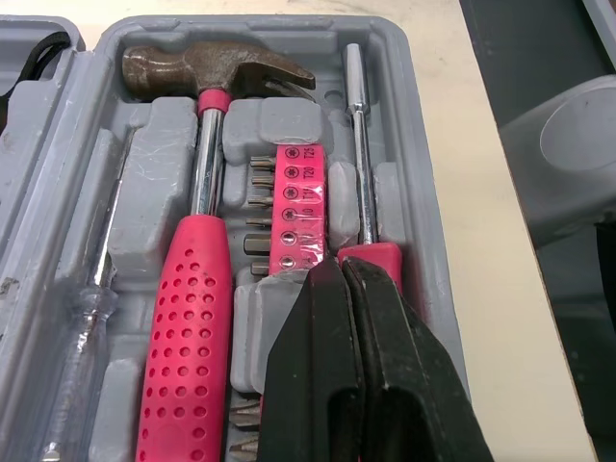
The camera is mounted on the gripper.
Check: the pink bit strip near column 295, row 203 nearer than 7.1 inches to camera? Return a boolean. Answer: true
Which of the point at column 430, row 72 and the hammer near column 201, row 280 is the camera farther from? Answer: the point at column 430, row 72
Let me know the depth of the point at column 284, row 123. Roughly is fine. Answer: approx. 5 inches
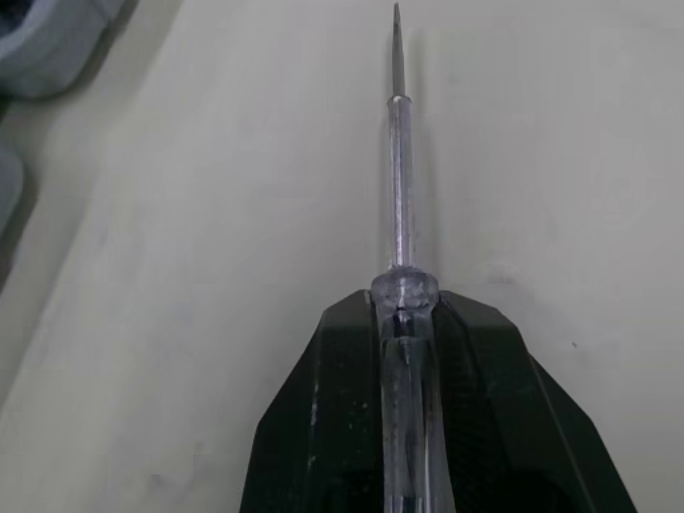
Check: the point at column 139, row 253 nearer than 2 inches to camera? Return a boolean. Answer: false
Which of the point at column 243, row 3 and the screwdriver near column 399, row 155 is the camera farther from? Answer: the point at column 243, row 3
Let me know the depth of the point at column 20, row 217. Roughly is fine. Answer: approx. 5 inches
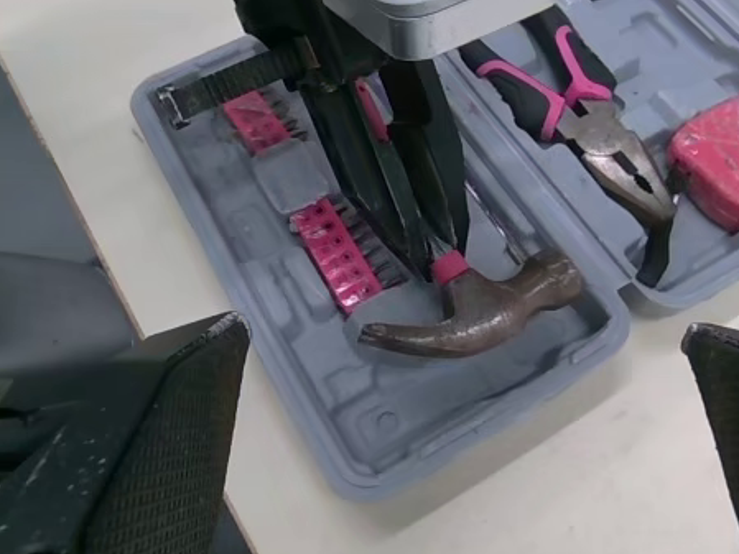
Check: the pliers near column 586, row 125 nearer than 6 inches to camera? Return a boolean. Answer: false
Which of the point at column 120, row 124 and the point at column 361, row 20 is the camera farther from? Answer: the point at column 120, row 124
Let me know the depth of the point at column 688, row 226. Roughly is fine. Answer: approx. 10 inches
